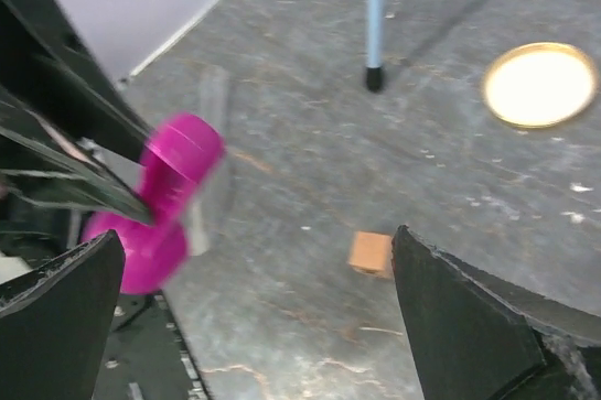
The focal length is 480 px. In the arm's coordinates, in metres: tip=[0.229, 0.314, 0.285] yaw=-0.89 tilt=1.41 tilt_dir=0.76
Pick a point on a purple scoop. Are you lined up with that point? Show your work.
Purple scoop: at (183, 152)
Spot straight below the gripper: (411, 364)
Error right in the picture: about -0.023 m
Error up in the picture: about 0.032 m
Picture right, in the arm's axes = (cos(yaw), sin(yaw)) = (cos(-0.89), sin(-0.89)) = (0.629, -0.777)
Picture up, in the arm's axes = (-sin(yaw), cos(yaw)) = (0.777, 0.629)
Move = error right * picture right + error up * picture up = -0.023 * (0.629, -0.777) + 0.032 * (0.777, 0.629) = (0.010, 0.038) m
New position = tip + move = (0.229, 0.314) + (0.010, 0.038) = (0.239, 0.352) m
Length of the move = sqrt(0.010^2 + 0.038^2) = 0.039 m
Lined up (within 0.02 m)? 0.039 >= 0.02, so no
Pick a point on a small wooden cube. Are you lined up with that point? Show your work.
Small wooden cube: at (372, 246)
Spot straight below the gripper: (411, 364)
Error right in the picture: about -0.014 m
Error up in the picture: about 0.090 m
Picture right, in the arm's axes = (cos(yaw), sin(yaw)) = (cos(-0.89), sin(-0.89)) = (0.629, -0.777)
Picture up, in the arm's axes = (-sin(yaw), cos(yaw)) = (0.777, 0.629)
Move = error right * picture right + error up * picture up = -0.014 * (0.629, -0.777) + 0.090 * (0.777, 0.629) = (0.061, 0.067) m
New position = tip + move = (0.229, 0.314) + (0.061, 0.067) = (0.290, 0.381) m
Length of the move = sqrt(0.061^2 + 0.067^2) = 0.091 m
Lined up (within 0.02 m)? 0.091 >= 0.02, so no
